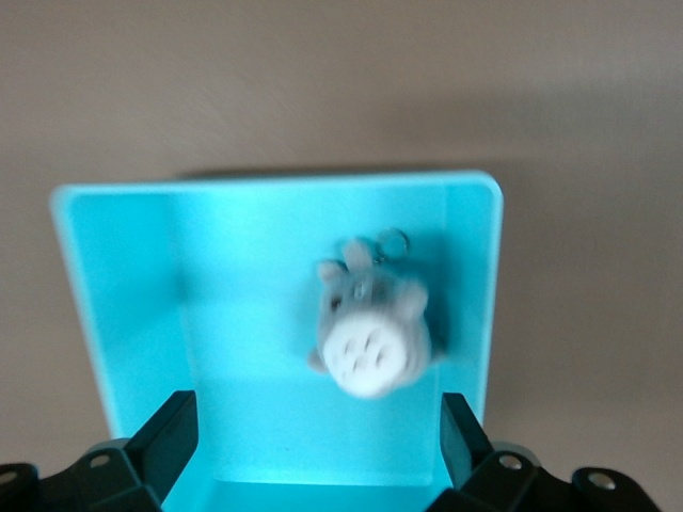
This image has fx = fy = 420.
The photo shows the grey plush toy, relative to the blue container located at (197, 288), on the right.
best vertical move in the frame to get away from the blue container located at (197, 288): down
